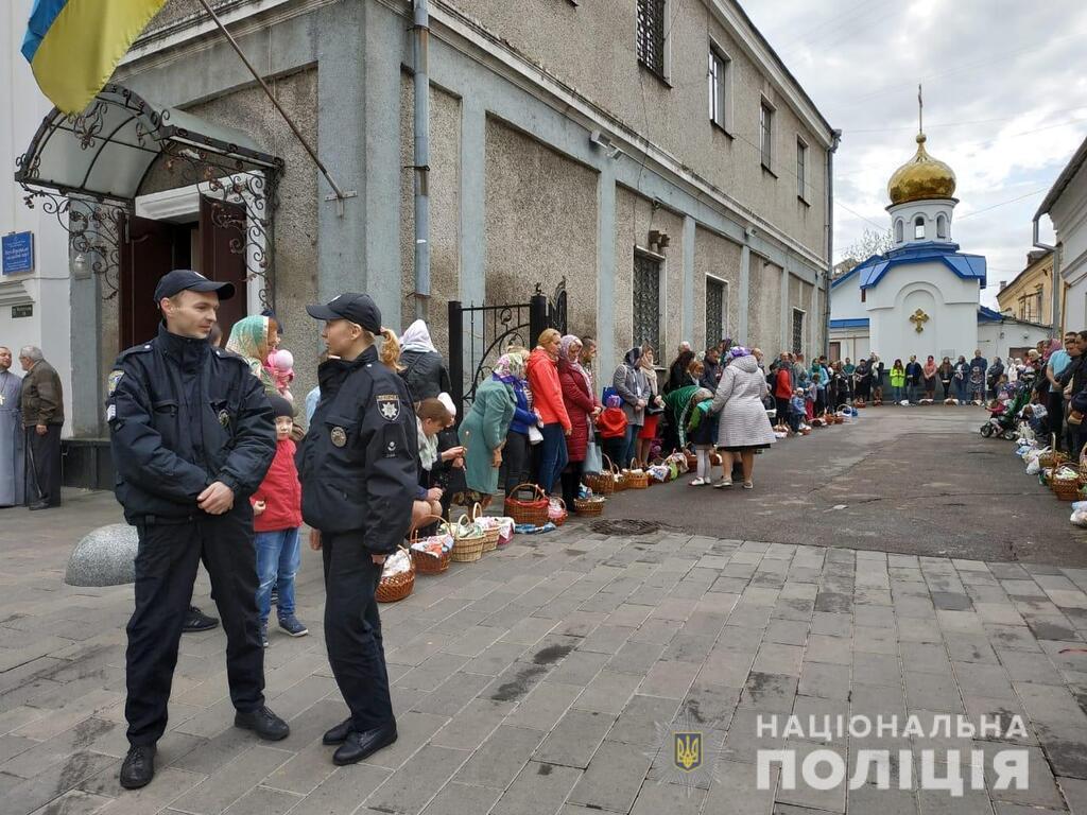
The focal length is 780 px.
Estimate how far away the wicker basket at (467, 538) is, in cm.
601.2
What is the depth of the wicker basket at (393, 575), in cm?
500.8
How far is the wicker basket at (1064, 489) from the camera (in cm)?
828.5
